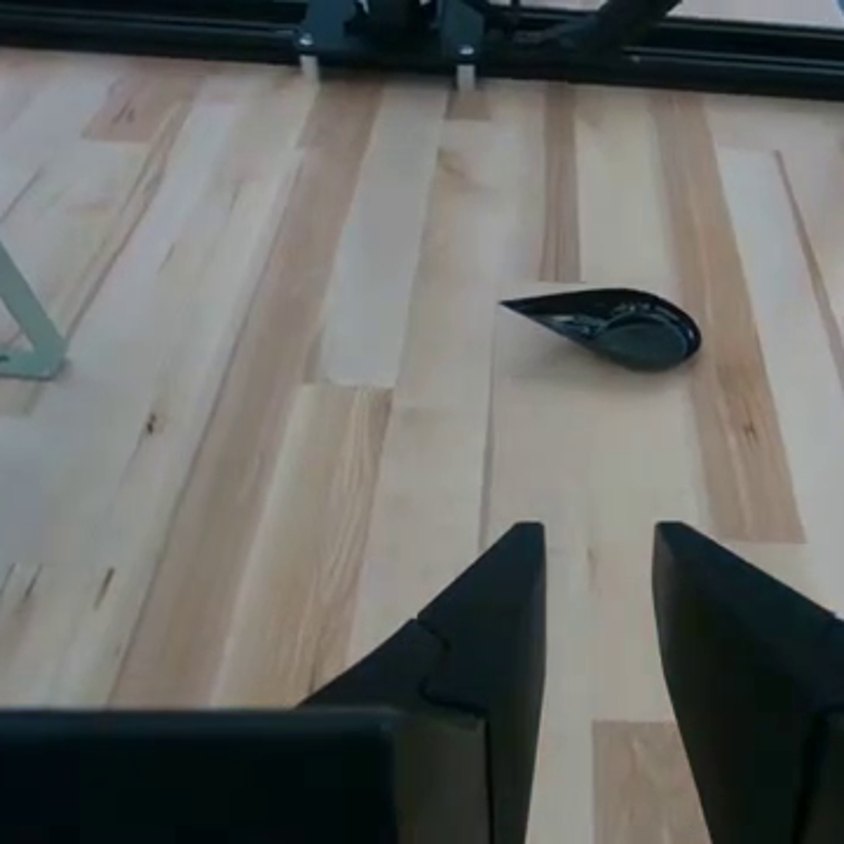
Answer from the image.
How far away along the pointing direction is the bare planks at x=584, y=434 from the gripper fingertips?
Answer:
22.2 centimetres
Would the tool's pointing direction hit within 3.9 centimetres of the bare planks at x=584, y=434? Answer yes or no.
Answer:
no
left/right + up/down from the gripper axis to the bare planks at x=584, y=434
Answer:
right 1.1 centimetres; down 6.3 centimetres
